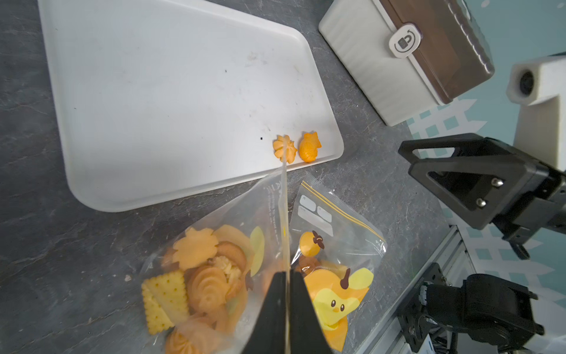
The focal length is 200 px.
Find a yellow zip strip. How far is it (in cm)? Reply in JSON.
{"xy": [329, 203], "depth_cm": 32.8}
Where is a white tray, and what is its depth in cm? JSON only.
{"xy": [181, 81], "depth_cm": 25.5}
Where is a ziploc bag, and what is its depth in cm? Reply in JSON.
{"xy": [327, 258], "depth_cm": 24.6}
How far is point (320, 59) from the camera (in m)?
0.456
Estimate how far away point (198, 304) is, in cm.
16.7
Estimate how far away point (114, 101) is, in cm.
20.9
